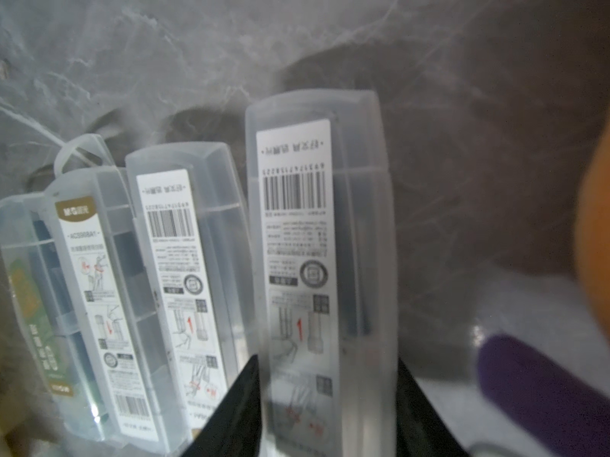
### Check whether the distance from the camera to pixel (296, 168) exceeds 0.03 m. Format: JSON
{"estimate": true}

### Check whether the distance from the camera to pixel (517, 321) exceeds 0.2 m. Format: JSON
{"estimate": false}

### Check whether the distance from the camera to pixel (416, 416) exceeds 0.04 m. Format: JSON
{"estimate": true}

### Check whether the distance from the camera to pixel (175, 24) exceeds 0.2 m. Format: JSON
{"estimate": false}

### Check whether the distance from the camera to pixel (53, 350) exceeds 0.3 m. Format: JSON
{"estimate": false}

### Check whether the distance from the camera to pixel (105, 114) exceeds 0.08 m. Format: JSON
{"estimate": true}

